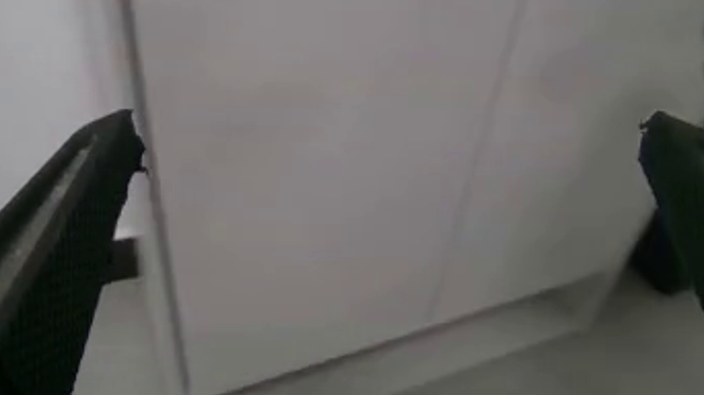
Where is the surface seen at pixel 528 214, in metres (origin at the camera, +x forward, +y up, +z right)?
(0.533, -0.013, 0.137)

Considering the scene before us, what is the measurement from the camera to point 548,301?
0.787 metres

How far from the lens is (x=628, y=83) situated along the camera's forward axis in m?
0.465

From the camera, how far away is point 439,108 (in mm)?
397

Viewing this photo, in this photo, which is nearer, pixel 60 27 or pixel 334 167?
pixel 334 167

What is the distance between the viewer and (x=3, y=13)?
0.476m

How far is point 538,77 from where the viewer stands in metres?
0.419

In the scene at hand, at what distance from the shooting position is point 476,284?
0.590 m

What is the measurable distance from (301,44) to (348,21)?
0.026 m

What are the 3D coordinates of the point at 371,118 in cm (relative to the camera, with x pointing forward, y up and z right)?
(37.6, 4.5, 1.0)

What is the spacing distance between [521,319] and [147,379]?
16.23 inches

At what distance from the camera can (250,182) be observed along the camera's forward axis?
1.202 ft

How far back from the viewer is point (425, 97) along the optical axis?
0.386 metres

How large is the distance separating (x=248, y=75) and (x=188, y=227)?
3.94 inches

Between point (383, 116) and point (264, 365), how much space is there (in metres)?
0.242

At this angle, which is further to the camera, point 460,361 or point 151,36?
point 460,361

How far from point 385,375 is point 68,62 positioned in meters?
0.430

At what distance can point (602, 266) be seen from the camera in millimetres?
673

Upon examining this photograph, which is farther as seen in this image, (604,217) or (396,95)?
(604,217)

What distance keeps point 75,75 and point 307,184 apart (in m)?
0.265

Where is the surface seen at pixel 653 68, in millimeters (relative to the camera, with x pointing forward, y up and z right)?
(466, 90, 210)

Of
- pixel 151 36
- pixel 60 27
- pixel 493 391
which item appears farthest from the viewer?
pixel 493 391

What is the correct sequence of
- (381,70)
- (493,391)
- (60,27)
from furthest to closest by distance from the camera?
1. (493,391)
2. (60,27)
3. (381,70)
